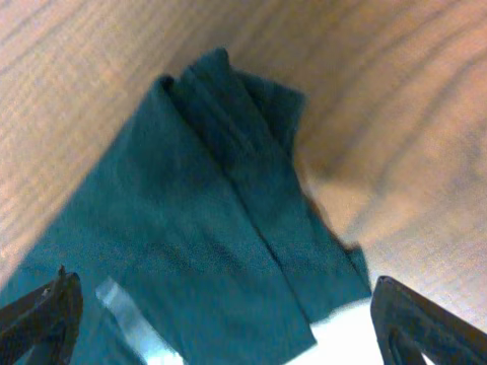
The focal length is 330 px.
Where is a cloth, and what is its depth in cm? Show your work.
Location: (200, 223)
Edges: (95, 164), (310, 324)
Size in the image = √((310 − 95)² + (324 − 164)²) = 268 px
Real size ≈ 14.0 cm
Distance = focal length × real size / size in the image = 330 × 14.0 / 268 = 17.2 cm
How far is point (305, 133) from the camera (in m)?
0.157
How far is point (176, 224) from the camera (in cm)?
16.3
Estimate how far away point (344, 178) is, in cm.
15.3
